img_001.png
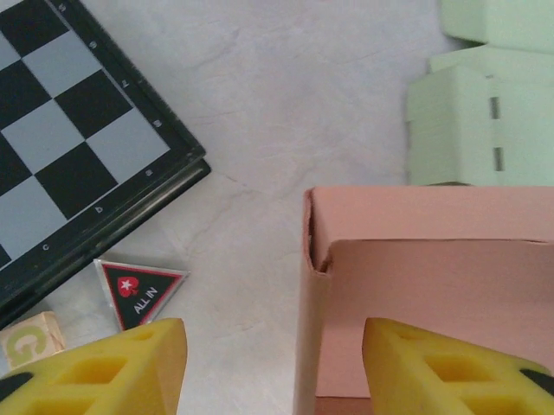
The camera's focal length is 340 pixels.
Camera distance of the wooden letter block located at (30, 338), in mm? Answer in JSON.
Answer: {"estimate_mm": 225}
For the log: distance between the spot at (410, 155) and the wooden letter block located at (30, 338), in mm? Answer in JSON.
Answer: {"estimate_mm": 314}
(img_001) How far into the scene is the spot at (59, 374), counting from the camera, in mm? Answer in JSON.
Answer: {"estimate_mm": 63}
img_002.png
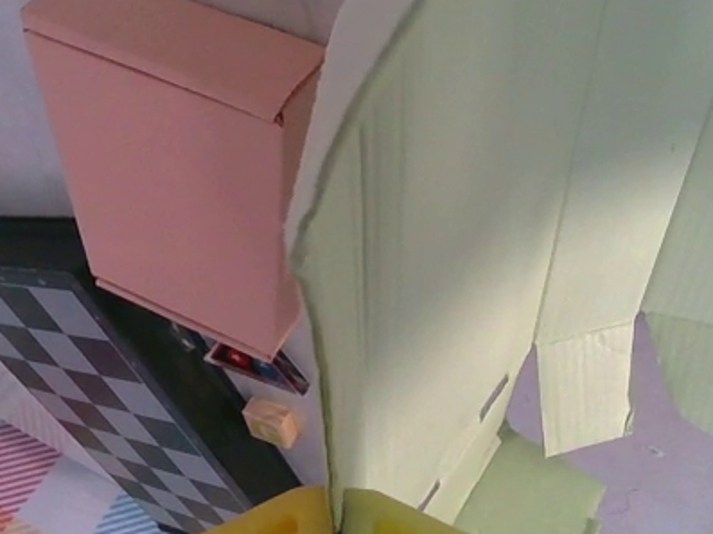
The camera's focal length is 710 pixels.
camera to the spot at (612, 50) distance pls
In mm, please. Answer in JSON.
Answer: {"estimate_mm": 177}
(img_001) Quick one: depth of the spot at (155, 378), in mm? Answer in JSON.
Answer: {"estimate_mm": 71}
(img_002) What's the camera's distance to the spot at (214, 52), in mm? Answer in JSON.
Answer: {"estimate_mm": 231}
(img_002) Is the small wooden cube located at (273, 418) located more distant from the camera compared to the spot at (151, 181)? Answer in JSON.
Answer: {"estimate": true}
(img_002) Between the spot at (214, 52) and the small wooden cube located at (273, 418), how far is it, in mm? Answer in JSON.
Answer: {"estimate_mm": 277}
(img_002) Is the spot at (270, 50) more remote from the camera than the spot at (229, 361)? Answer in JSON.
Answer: {"estimate": false}
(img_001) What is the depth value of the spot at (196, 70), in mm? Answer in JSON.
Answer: {"estimate_mm": 293}
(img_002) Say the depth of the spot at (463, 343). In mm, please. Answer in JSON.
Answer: {"estimate_mm": 170}
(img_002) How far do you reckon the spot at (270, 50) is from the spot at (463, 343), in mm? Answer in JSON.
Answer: {"estimate_mm": 124}
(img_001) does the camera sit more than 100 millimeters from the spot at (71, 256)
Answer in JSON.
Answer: {"estimate": true}
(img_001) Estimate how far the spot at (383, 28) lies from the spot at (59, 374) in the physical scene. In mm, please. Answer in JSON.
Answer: {"estimate_mm": 352}
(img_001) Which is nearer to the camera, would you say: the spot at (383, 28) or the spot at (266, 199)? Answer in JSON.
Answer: {"estimate": "spot at (266, 199)"}
